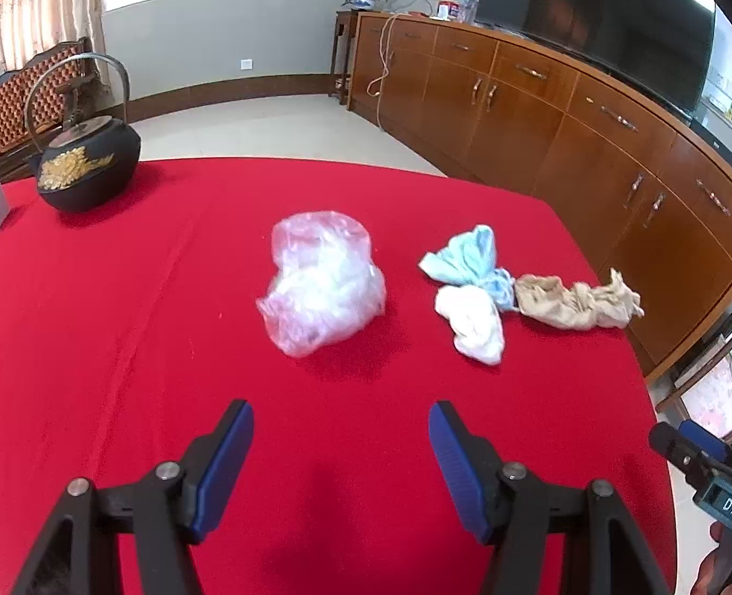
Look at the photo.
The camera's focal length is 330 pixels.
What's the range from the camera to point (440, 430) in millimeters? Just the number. 103
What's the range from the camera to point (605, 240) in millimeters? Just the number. 867
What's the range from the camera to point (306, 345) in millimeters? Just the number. 169
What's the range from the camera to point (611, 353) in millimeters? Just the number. 244
